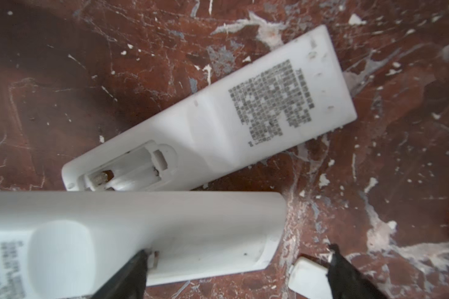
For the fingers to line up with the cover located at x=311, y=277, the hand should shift 5.3cm to the right.
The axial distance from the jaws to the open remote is 4.6cm.
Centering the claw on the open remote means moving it 0.7cm to the left and 4.5cm up.
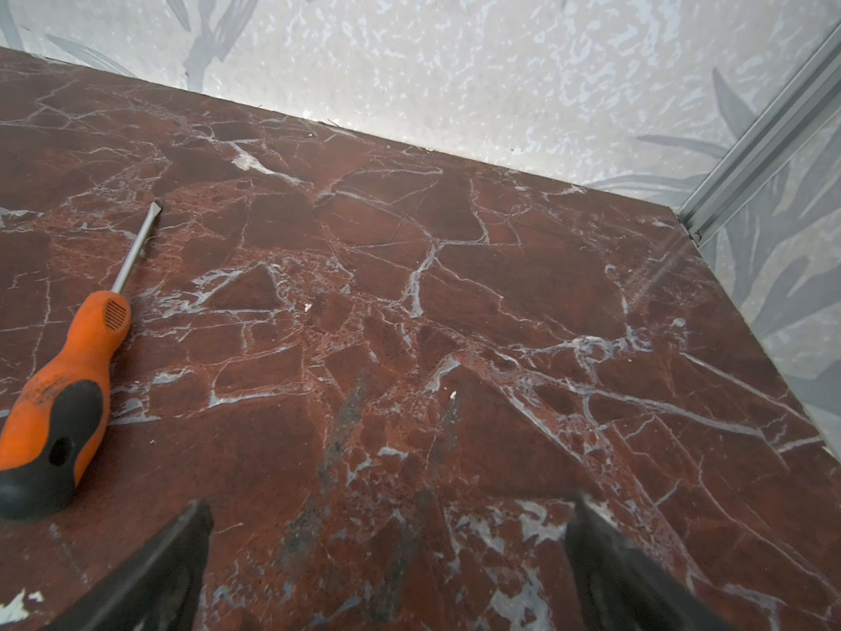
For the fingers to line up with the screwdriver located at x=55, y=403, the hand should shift 12.8cm to the left.
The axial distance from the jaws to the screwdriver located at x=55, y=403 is 5.1cm.
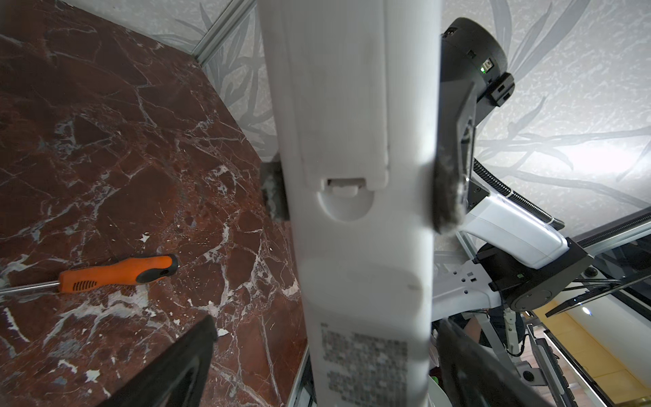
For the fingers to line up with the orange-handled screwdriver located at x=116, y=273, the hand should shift 21.7cm to the left.
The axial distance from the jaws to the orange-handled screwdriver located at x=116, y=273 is 12.6cm.
